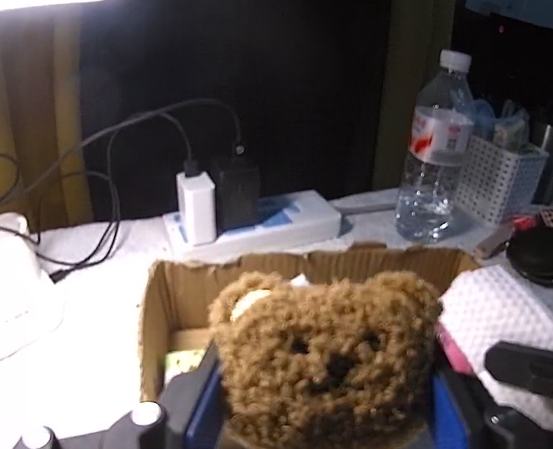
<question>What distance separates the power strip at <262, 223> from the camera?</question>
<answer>40.6 cm</answer>
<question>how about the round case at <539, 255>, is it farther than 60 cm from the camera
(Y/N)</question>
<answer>N</answer>
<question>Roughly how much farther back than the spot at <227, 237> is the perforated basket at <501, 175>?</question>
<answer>6.2 cm</answer>
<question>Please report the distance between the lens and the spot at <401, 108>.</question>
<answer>96.0 cm</answer>
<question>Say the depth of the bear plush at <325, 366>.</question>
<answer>8.8 cm</answer>
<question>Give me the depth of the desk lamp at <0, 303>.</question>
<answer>27.4 cm</answer>
